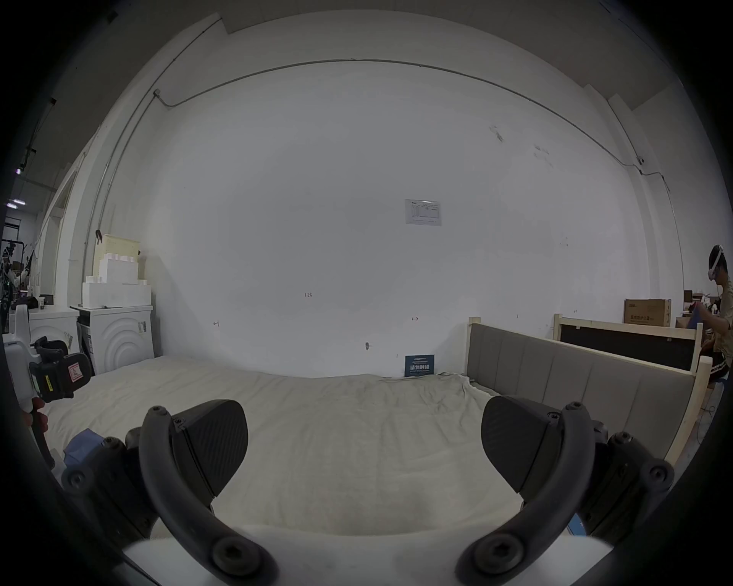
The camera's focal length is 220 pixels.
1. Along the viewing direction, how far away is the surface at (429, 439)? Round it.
It's roughly 0.56 meters from the lens.
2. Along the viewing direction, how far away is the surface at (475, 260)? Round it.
It's roughly 1.23 meters from the lens.
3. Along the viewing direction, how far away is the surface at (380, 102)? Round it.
It's roughly 1.23 meters from the lens.
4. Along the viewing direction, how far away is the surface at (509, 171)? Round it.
It's roughly 1.25 meters from the lens.
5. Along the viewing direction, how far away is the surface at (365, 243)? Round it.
It's roughly 1.21 meters from the lens.
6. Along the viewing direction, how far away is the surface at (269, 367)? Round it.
It's roughly 1.18 meters from the lens.
